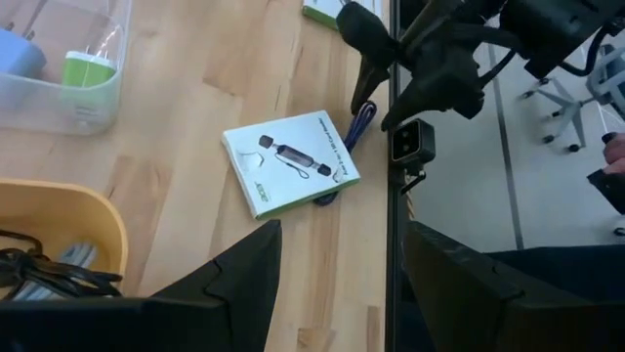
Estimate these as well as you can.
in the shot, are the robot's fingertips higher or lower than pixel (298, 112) Lower.
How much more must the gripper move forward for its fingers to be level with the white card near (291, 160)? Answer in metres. 0.198 m.
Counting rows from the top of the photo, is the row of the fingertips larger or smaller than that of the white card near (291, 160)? Larger.
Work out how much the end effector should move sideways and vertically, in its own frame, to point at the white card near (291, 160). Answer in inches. Left: 1.3 in, down: 1.3 in.
